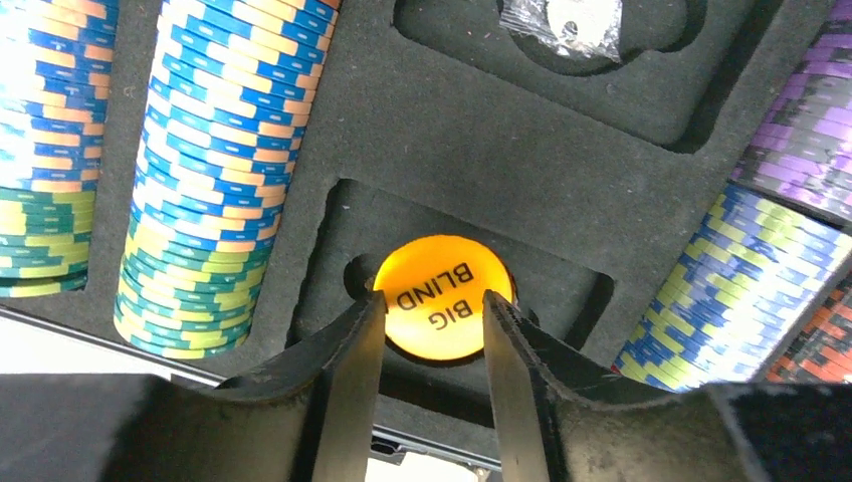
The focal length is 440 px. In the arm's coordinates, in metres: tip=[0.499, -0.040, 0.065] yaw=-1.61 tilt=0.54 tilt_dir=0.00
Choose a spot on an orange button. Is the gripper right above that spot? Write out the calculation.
Orange button: at (436, 276)
Where the gripper would land: (428, 324)
Gap right in the image ≈ 0.002 m
Gap up in the image ≈ 0.017 m
Image right, in the arm's axes = (cos(yaw), sin(yaw)) = (cos(-1.61), sin(-1.61)) = (-0.039, -0.999)
Image up, in the arm's axes = (-sin(yaw), cos(yaw)) = (0.999, -0.039)
Move = gap right * image right + gap up * image up = 0.002 * (-0.039, -0.999) + 0.017 * (0.999, -0.039) = (0.017, -0.003) m
Target = tip + move = (0.499, -0.040) + (0.017, -0.003) = (0.516, -0.043) m
Distance to move = sqrt(0.017^2 + (-0.003)^2) = 0.017 m
Lined up (within 0.02 m)? 0.017 < 0.02, so yes
